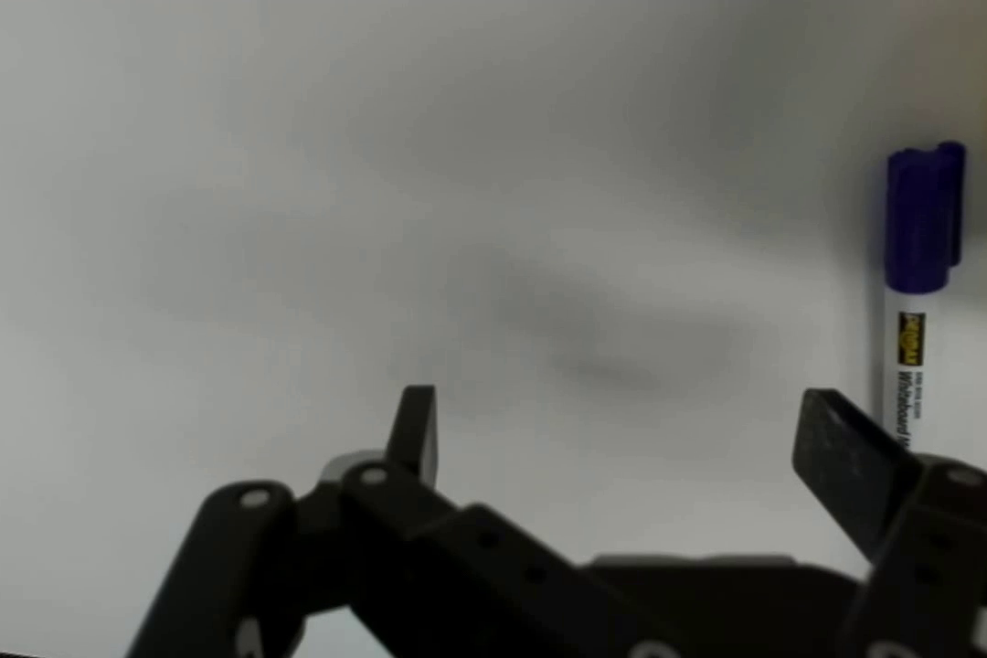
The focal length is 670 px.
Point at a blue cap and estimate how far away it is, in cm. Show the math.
Location: (927, 172)
Edges: (922, 293), (927, 151)
Span in pixels = sqrt((927 - 922)^2 + (293 - 151)^2) = 142 px
Physical span ≈ 3.8 cm
Depth = focal length * physical span / span in pixels = 670 * 3.8 / 142 = 17.9 cm
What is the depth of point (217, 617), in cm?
8.4
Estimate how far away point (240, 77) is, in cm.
17.9
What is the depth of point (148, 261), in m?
0.213
